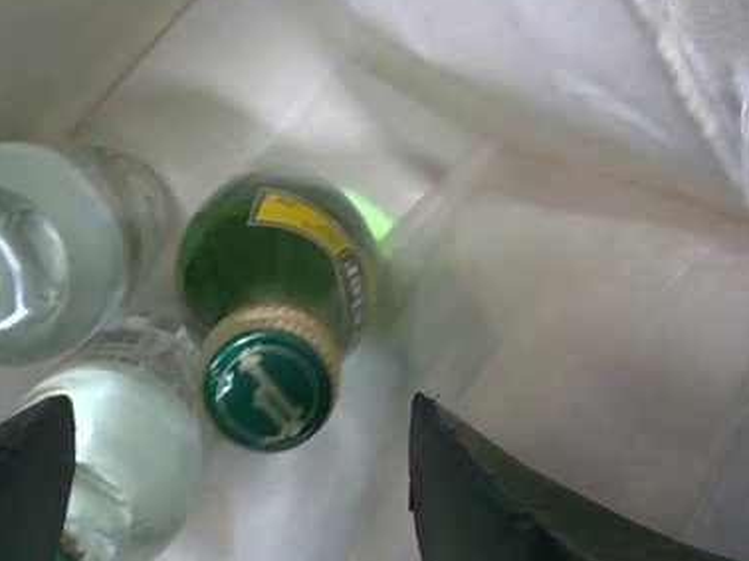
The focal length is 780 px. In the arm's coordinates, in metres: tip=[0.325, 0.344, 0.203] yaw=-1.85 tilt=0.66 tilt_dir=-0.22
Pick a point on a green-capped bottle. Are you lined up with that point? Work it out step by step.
Green-capped bottle: at (278, 254)
Where the gripper would land, going straight down: (237, 413)
Error right in the picture ≈ 0.005 m
Error up in the picture ≈ 0.021 m
Picture right, in the arm's axes = (cos(yaw), sin(yaw)) = (cos(-1.85), sin(-1.85)) = (-0.276, -0.961)
Picture up, in the arm's axes = (-sin(yaw), cos(yaw)) = (0.961, -0.276)
Move = error right · picture right + error up · picture up = 0.005 · (-0.276, -0.961) + 0.021 · (0.961, -0.276) = (0.019, -0.011) m
Goal = tip + move = (0.325, 0.344) + (0.019, -0.011) = (0.344, 0.333) m
Distance to move = √(0.019² + (-0.011)²) = 0.022 m
Lined up (within 0.02 m)? 0.022 ≥ 0.02, so no
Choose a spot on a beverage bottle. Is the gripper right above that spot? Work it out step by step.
Beverage bottle: at (26, 242)
Where the gripper would land, going straight down: (237, 413)
Error right in the picture ≈ -0.059 m
Error up in the picture ≈ 0.026 m
Picture right, in the arm's axes = (cos(yaw), sin(yaw)) = (cos(-1.85), sin(-1.85)) = (-0.276, -0.961)
Picture up, in the arm's axes = (-sin(yaw), cos(yaw)) = (0.961, -0.276)
Move = error right · picture right + error up · picture up = -0.059 · (-0.276, -0.961) + 0.026 · (0.961, -0.276) = (0.041, 0.050) m
Goal = tip + move = (0.325, 0.344) + (0.041, 0.050) = (0.366, 0.394) m
Distance to move = √(0.041² + 0.050²) = 0.065 m
Lined up (within 0.02 m)? 0.065 ≥ 0.02, so no
